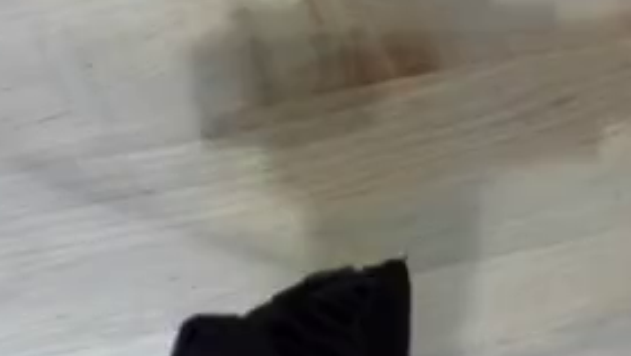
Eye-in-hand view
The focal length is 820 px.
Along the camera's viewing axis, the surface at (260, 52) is 32.8 cm out.
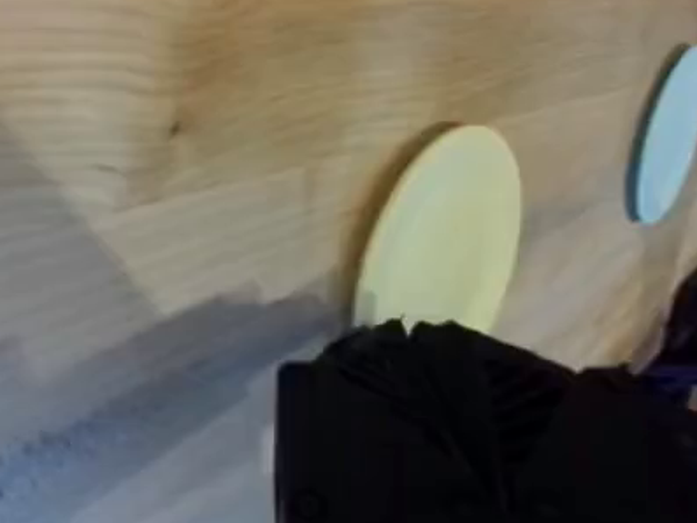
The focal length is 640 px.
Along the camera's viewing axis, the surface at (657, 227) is 52.1 cm out.
